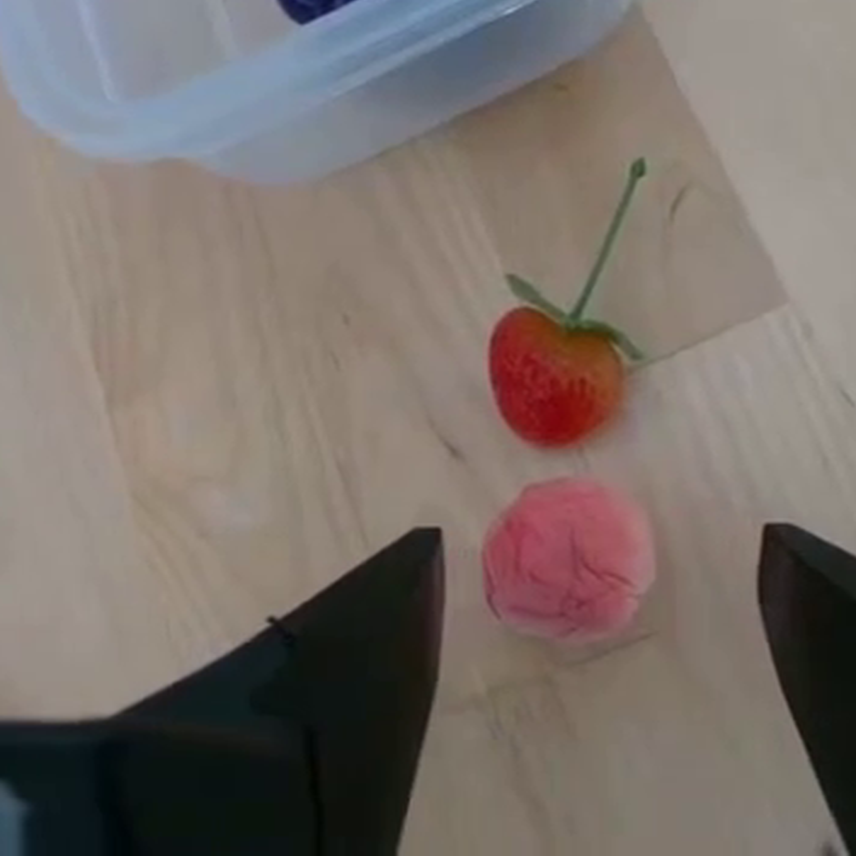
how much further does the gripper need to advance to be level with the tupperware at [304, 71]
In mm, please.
34 mm along the approach axis.
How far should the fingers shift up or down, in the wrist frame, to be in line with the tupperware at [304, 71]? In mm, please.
The tupperware at [304, 71] is 64 mm up.
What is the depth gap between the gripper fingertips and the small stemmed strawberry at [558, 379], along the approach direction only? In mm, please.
Roughly 35 mm ahead of the tips.
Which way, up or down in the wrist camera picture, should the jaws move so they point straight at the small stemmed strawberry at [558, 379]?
Needs to go up.
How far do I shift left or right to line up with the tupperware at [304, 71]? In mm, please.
From here, 44 mm to the left.
